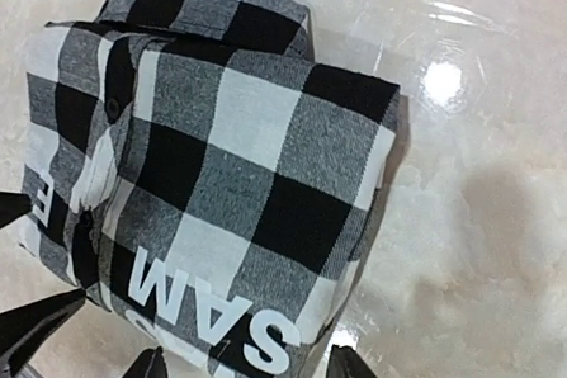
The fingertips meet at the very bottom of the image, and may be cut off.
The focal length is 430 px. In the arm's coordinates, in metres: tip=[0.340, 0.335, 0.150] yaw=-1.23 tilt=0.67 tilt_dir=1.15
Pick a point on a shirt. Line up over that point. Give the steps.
Shirt: at (204, 162)
Going straight down, the gripper lands at: (379, 245)
Gap right in the image: about -0.077 m
Gap up in the image: about 0.045 m
Image right, in the arm's axes = (cos(yaw), sin(yaw)) = (cos(-1.23), sin(-1.23)) = (0.334, -0.942)
Image up, in the arm's axes = (-sin(yaw), cos(yaw)) = (0.942, 0.334)
Move = gap right * image right + gap up * image up = -0.077 * (0.334, -0.942) + 0.045 * (0.942, 0.334) = (0.017, 0.088) m
Goal = tip + move = (0.340, 0.335) + (0.017, 0.088) = (0.357, 0.423) m
Distance to move = sqrt(0.017^2 + 0.088^2) = 0.090 m
Lined up already (within 0.02 m)? 0.090 >= 0.02, so no
